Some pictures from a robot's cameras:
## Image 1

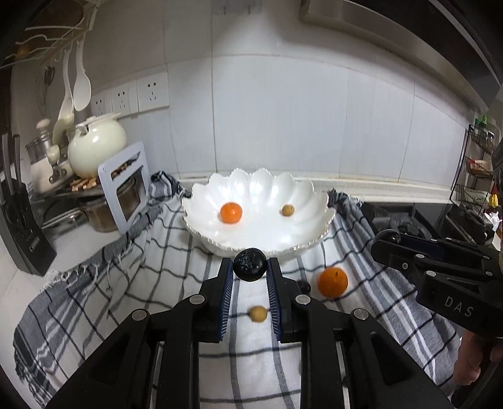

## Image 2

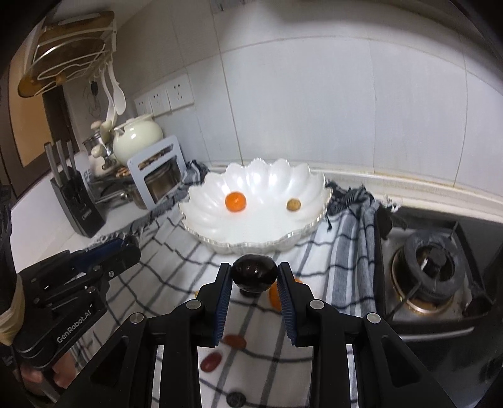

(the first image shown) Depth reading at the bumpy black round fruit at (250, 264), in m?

about 0.117 meters

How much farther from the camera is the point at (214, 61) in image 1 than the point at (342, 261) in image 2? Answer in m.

0.073 meters

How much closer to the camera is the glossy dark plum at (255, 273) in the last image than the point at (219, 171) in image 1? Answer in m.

0.383 meters

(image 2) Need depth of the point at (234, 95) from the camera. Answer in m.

about 0.394 meters

